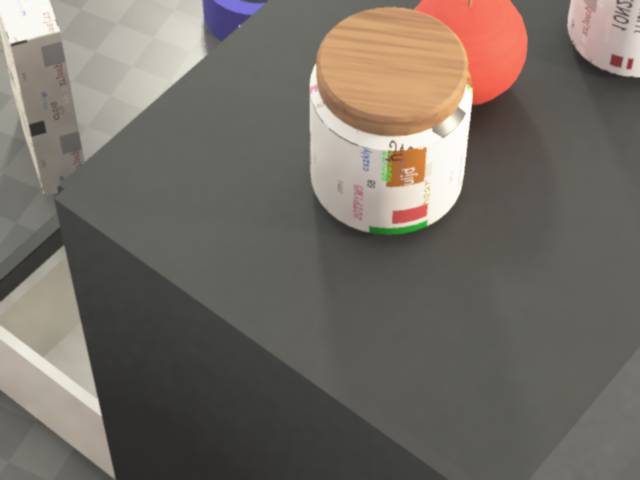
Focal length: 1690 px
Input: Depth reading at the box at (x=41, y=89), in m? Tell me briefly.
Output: 1.30m, roughly.
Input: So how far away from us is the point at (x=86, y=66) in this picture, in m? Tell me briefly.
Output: 1.49m from the camera.
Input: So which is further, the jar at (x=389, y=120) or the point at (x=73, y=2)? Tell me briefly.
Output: The point at (x=73, y=2), it's more distant.
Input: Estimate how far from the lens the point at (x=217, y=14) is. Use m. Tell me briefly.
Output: Looks like 1.48m.
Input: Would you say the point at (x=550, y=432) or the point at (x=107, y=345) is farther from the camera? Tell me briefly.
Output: Probably the point at (x=107, y=345).
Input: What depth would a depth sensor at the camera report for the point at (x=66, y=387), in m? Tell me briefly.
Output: Close to 1.18m.
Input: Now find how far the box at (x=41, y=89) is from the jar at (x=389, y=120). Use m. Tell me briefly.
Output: I'd say 0.54m.
